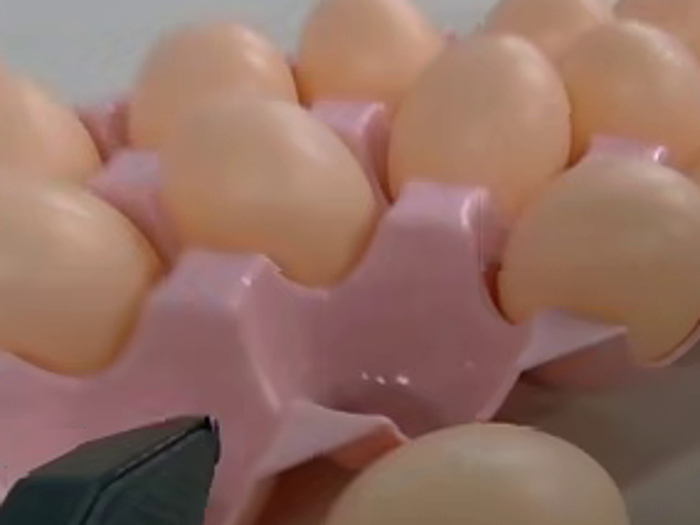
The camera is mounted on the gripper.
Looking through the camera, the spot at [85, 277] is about 6.7 inches away.
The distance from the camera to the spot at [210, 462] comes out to 4.1 inches.
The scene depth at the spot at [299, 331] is 7.0 inches.
